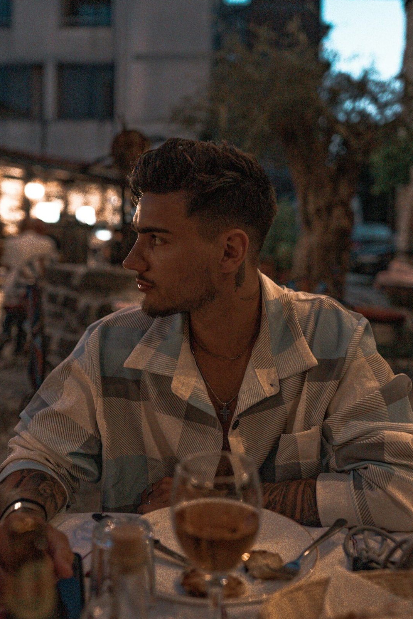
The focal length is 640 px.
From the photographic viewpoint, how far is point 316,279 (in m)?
7.71

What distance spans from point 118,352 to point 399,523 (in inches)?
34.5

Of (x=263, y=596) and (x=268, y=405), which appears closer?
(x=263, y=596)

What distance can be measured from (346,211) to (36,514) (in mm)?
7563

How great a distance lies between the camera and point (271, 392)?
1.81 metres

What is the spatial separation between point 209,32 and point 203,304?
21.9 meters

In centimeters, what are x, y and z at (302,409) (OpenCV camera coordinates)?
(28, 28, 186)

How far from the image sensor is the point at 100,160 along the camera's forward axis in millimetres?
11125

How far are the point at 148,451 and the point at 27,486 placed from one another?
41 cm

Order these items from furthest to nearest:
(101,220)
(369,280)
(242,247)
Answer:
(101,220), (369,280), (242,247)

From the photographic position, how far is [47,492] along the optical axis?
157cm

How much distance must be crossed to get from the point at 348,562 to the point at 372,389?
1.94 ft

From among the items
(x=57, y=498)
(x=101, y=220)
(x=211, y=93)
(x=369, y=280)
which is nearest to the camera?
(x=57, y=498)

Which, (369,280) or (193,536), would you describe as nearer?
(193,536)

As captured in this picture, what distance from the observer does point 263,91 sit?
28.4 ft

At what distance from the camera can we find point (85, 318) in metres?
6.15

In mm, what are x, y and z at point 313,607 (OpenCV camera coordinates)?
(159, 443, 986)

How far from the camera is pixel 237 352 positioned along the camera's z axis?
2.01 meters

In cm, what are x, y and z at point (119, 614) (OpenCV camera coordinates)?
(-11, 37, 81)

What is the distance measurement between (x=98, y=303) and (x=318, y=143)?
12.9ft

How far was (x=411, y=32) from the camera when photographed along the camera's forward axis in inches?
547

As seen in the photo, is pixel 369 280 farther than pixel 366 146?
Yes

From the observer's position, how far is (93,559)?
3.45ft
